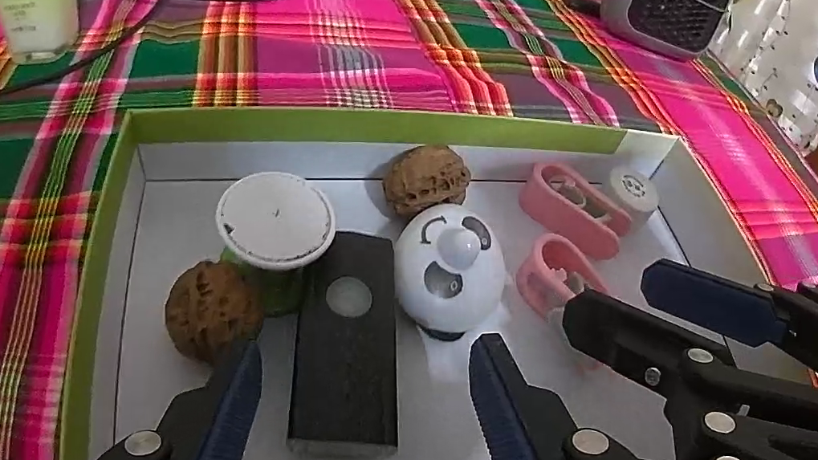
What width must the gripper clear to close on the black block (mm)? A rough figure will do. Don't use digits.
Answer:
twenty-seven millimetres
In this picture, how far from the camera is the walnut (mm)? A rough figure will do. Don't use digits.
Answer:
one hundred twenty-three millimetres
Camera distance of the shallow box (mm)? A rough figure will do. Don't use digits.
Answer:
one hundred twenty-four millimetres
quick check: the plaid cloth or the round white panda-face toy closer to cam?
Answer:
the round white panda-face toy
